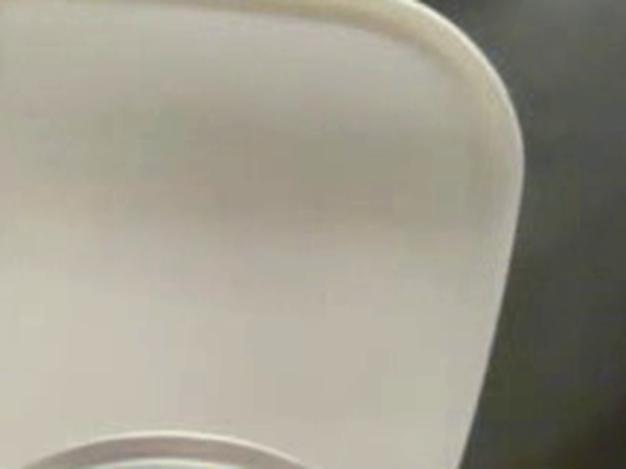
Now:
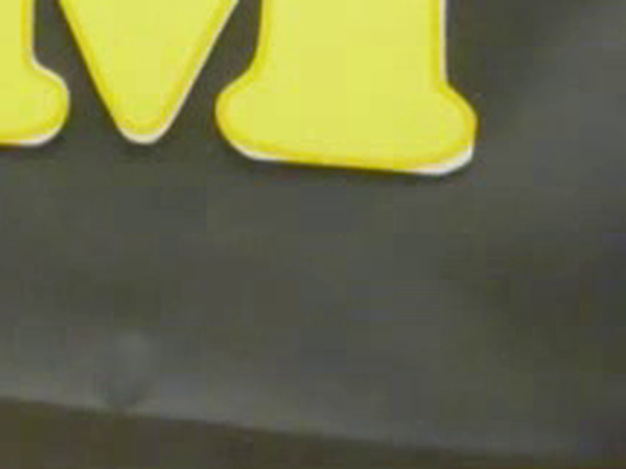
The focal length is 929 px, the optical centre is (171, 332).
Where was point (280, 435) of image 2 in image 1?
out of view
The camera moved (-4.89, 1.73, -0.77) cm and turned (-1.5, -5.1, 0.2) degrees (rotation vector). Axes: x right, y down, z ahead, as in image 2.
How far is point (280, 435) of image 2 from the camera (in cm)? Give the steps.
Same point in image 1: out of view, so can't triangulate
Depth by eye ~ 57.6 cm
